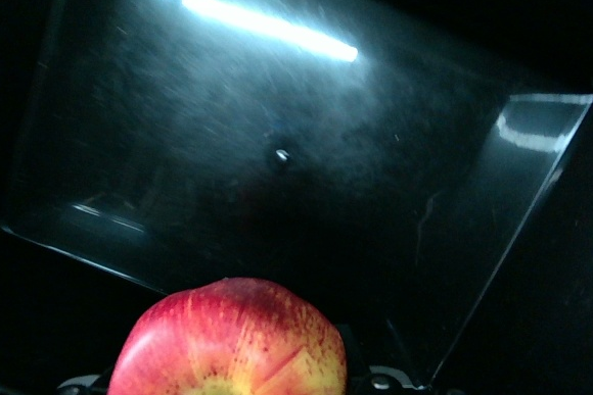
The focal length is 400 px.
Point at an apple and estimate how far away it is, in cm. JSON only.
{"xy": [226, 358], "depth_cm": 10.7}
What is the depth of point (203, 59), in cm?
22.2
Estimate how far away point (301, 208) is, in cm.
24.0
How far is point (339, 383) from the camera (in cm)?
11.3
